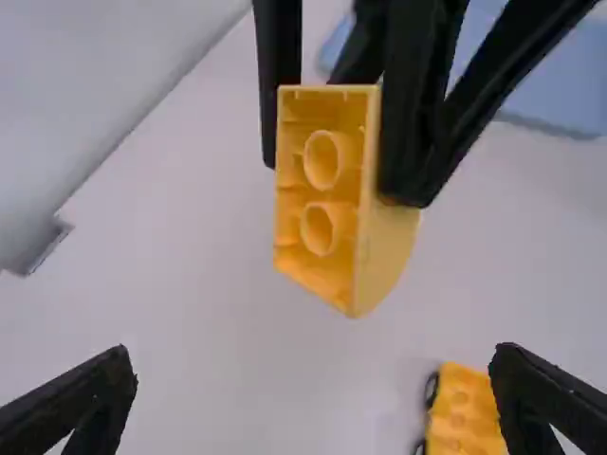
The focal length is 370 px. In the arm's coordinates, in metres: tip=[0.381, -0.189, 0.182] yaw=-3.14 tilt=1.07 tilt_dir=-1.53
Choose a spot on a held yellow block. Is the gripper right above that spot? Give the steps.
Held yellow block: pixel (322, 195)
Spot straight below the gripper: (334, 447)
Gap right in the image ≈ 0.004 m
Gap up in the image ≈ 0.027 m
Image right, in the arm's axes = (cos(yaw), sin(yaw)) = (cos(-3.14), sin(-3.14)) = (-1.000, -0.002)
Image up, in the arm's axes = (-sin(yaw), cos(yaw)) = (0.002, -1.000)
Move = gap right × image right + gap up × image up = 0.004 × (-1.000, -0.002) + 0.027 × (0.002, -1.000) = (-0.004, -0.027) m
New position = tip + move = (0.381, -0.189) + (-0.004, -0.027) = (0.377, -0.216) m
Length of the move = √((-0.004)² + (-0.027)²) = 0.027 m
Lined up (within 0.02 m)? 0.027 ≥ 0.02, so no
